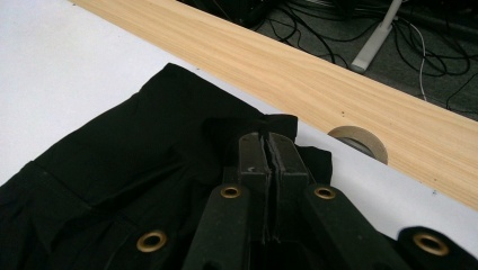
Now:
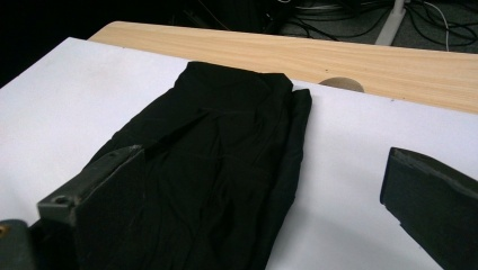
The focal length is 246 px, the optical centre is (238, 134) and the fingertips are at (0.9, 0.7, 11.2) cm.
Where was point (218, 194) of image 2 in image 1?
out of view
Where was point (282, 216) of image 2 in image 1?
out of view
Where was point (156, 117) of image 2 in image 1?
[100, 151]
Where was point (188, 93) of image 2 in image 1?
[160, 113]
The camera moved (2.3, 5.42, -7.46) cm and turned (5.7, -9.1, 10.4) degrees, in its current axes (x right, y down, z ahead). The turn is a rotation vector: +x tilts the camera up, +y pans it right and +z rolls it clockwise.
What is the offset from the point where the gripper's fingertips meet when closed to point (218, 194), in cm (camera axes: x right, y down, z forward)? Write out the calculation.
In image 1: out of view, so can't triangulate
Depth: about 16.3 cm
Right of the camera = (x - centre x) * depth / focal length = (218 - 238) * 16.3 / 246 = -1.3 cm
Down from the camera = (y - centre y) * depth / focal length = (194 - 134) * 16.3 / 246 = 4.0 cm
From the fingertips = (right, down, depth) - fingertips = (-1.3, 4.0, 16.3) - (0.9, 0.7, 11.2) = (-2.2, 3.3, 5.1) cm
Would the fingertips close on that exact spot? no
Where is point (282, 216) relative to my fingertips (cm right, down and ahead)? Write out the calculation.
In image 1: out of view, so can't triangulate
Depth: about 15.8 cm
Right of the camera = (x - centre x) * depth / focal length = (282 - 238) * 15.8 / 246 = 2.8 cm
Down from the camera = (y - centre y) * depth / focal length = (216 - 134) * 15.8 / 246 = 5.3 cm
From the fingertips = (right, down, depth) - fingertips = (2.8, 5.3, 15.8) - (0.9, 0.7, 11.2) = (1.9, 4.6, 4.6) cm
Would the fingertips close on that exact spot? no
